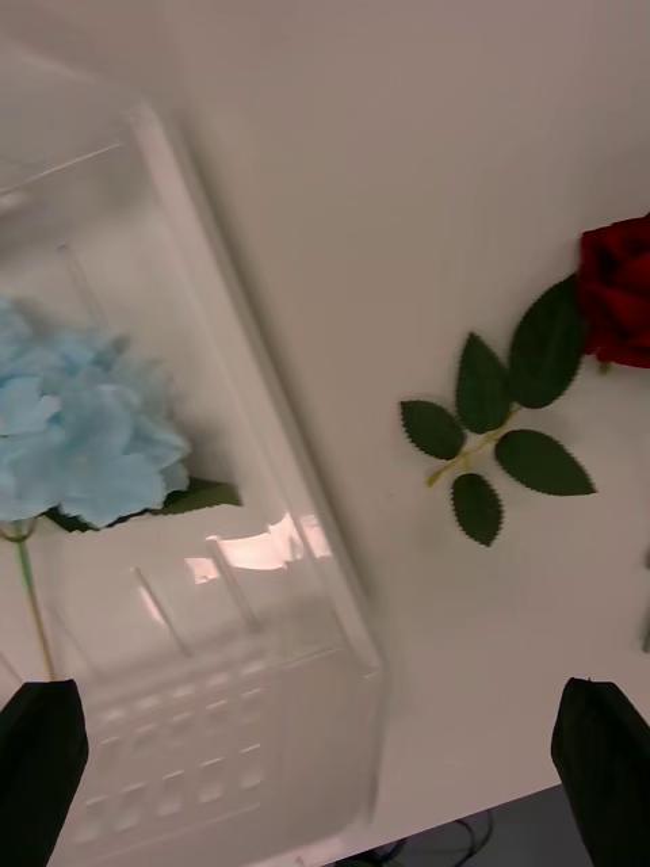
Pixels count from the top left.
**Suppose a toy car drives from the leaf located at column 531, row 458 straight to the photo's right side. Does it have to cross the middle of the photo?
[1] yes
[2] no**
[2]

**If the photo were flipped upside down, which of the leaf or the red rose located at column 615, row 272 would end up nearer the bottom edge?
[1] the leaf
[2] the red rose**
[2]

**To keep the leaf in view, which half of the photo should you cover, the left or right?
[1] left
[2] right**
[1]

**If you swept your gaze across the photo from one side edge to the other, which edge, left or right, should you start from to reach the red rose located at column 615, row 272 as early as possible?
[1] right
[2] left**
[1]

**Suppose the red rose located at column 615, row 272 and a cup placed at the exact middle of the image trade positions. Which way does the red rose located at column 615, row 272 travel, left or right?
[1] right
[2] left**
[2]

